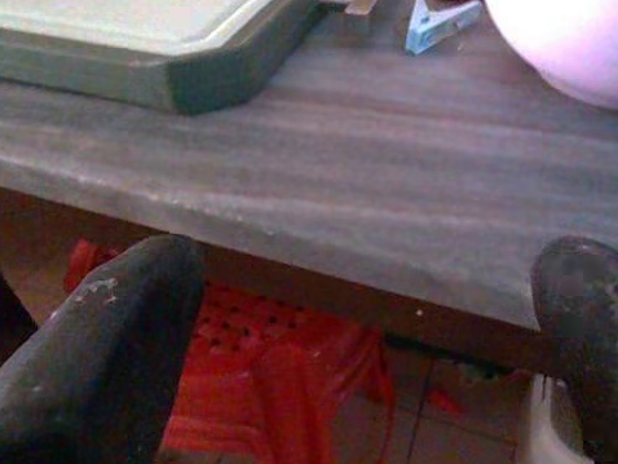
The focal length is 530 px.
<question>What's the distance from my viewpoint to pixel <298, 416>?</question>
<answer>about 48.9 cm</answer>
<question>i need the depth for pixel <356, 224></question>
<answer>about 18.3 cm</answer>
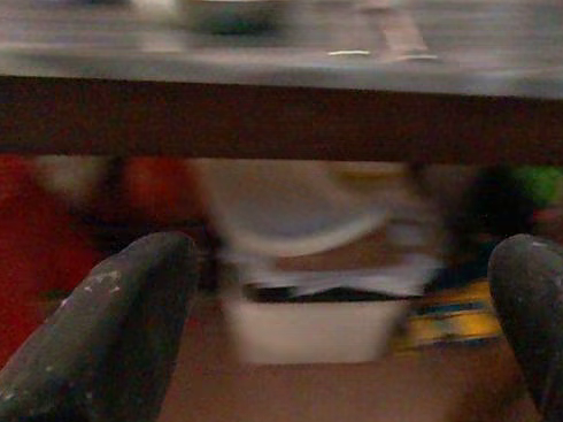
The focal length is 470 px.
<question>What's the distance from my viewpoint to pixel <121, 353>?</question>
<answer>about 6.7 cm</answer>
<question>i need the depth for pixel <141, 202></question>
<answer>about 92.4 cm</answer>
